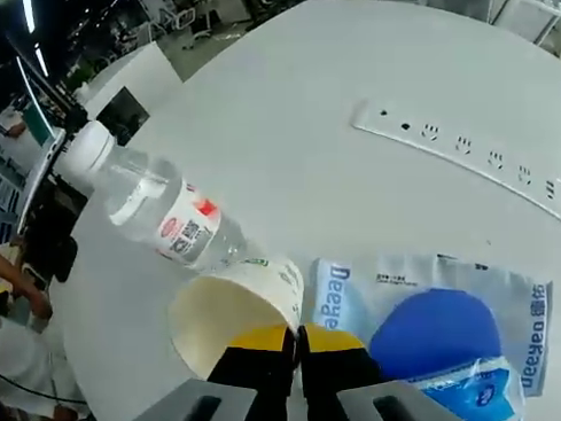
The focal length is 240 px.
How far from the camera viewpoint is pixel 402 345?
5.84 inches

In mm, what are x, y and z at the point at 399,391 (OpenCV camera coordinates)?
(35, 53, 50)

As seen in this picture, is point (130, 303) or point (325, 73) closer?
point (130, 303)

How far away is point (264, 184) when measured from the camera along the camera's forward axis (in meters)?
0.276

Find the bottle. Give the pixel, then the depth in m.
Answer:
(158, 217), 0.135 m

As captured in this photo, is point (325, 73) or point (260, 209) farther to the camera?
point (325, 73)

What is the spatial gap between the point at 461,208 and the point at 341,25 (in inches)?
19.76

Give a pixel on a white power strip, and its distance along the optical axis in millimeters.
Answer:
(461, 160), 211 millimeters

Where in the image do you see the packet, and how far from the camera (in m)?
[434, 326], 0.146 m

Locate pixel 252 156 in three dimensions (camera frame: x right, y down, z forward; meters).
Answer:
(-0.035, -0.068, 0.303)

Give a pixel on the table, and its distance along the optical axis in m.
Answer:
(282, 143), 0.297 m

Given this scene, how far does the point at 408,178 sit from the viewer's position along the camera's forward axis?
22.3cm

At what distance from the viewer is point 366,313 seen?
17.0 cm

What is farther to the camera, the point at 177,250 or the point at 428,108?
the point at 428,108

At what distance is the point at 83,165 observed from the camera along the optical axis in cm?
9.6

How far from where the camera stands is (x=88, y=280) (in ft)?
1.014

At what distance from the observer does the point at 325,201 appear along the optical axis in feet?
0.791

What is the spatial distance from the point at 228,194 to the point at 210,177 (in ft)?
0.154

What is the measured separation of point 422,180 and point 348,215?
0.287ft

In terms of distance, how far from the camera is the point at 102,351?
23.8cm

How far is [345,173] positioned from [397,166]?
5.7 centimetres

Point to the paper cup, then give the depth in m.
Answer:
[236,306], 0.128 m
